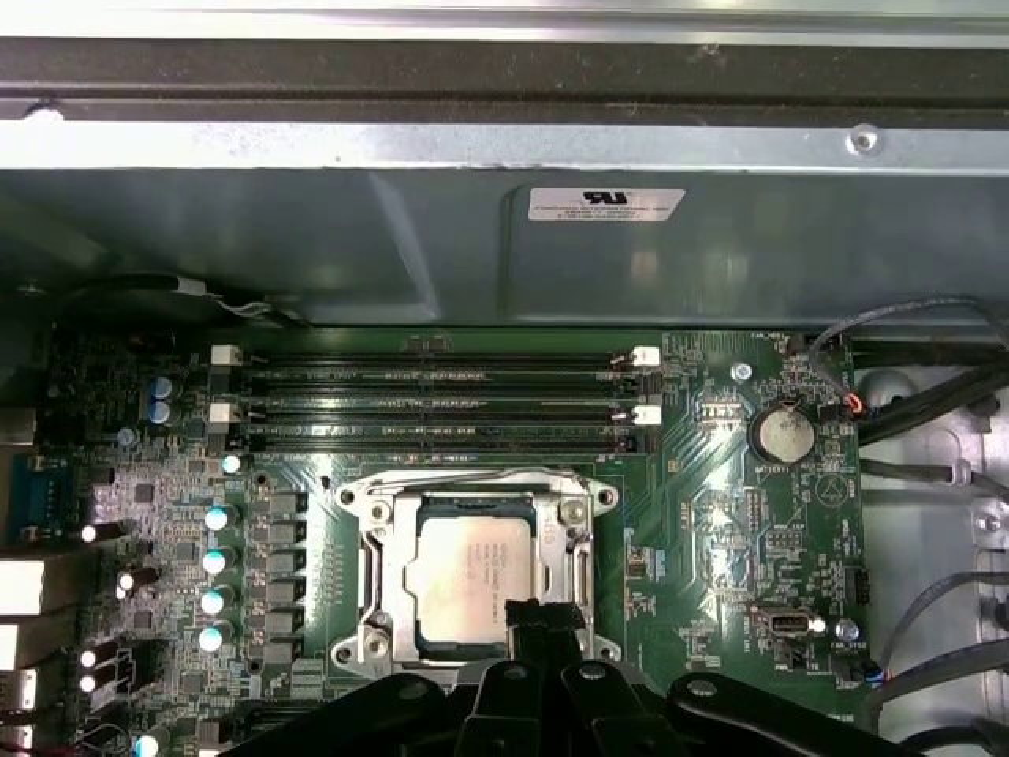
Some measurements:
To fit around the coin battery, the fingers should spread 23 mm.
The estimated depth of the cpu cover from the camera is 221 mm.
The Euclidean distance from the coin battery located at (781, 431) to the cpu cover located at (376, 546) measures 152 mm.
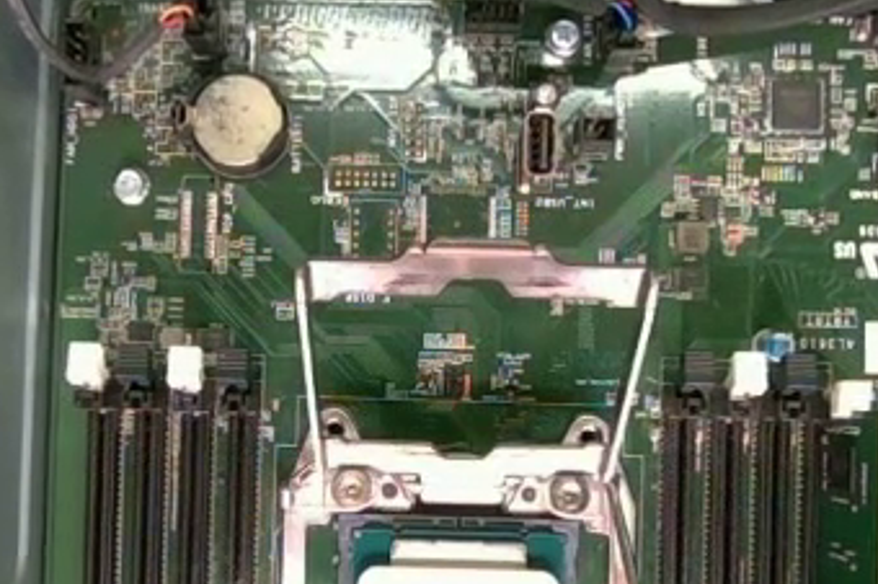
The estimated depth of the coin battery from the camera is 221 mm.
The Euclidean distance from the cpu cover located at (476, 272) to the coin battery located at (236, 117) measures 62 mm.
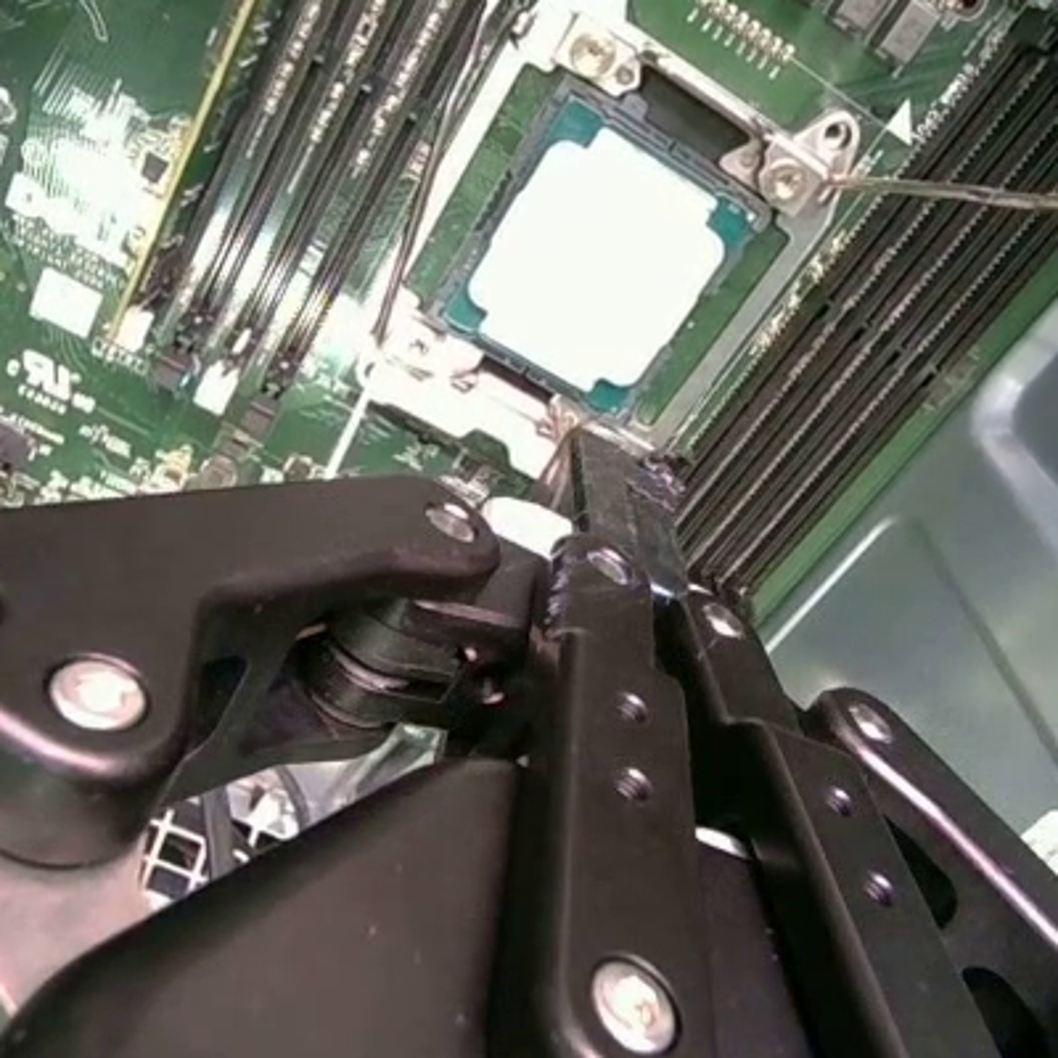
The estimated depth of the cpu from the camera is 216 mm.
